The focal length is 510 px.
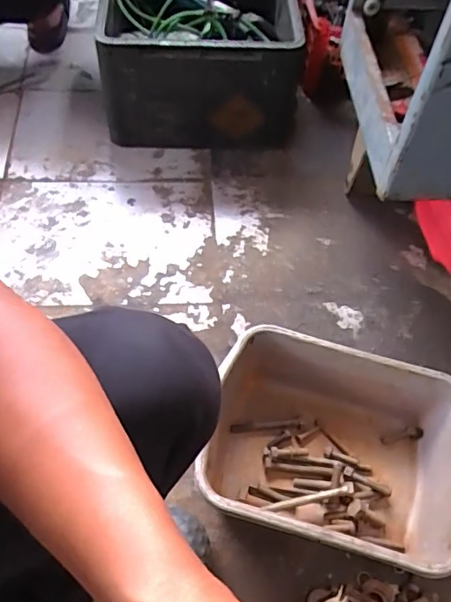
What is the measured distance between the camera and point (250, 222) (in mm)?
950

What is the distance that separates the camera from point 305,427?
0.737 metres

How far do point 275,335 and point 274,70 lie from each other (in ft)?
1.536

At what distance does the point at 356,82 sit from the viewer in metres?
0.833

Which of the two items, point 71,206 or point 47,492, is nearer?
point 47,492

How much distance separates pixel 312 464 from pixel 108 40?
722mm

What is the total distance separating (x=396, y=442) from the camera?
0.732 metres

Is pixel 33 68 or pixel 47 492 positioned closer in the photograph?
pixel 47 492

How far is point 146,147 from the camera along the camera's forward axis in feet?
3.337

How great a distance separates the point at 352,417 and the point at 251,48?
1.963ft

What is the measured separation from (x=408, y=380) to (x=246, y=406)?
22.8 centimetres

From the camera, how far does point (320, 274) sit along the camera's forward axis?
89.3 cm

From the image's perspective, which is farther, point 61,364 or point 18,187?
point 18,187

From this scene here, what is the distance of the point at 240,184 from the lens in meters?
0.997

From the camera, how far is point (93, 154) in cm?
100.6

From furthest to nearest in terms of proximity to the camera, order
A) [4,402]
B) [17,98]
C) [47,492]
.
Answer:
1. [17,98]
2. [4,402]
3. [47,492]

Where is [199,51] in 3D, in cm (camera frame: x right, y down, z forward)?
(-4.1, -39.2, 85.2)

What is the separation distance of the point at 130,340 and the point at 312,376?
0.454 metres

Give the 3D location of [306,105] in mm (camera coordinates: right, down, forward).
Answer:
(162, -387, 1065)

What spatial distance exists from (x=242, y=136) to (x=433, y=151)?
0.401 metres

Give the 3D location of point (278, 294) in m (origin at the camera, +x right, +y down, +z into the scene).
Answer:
(0.090, -0.010, 0.874)

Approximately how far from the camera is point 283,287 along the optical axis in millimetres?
884

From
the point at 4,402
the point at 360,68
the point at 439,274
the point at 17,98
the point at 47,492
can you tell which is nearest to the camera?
the point at 47,492
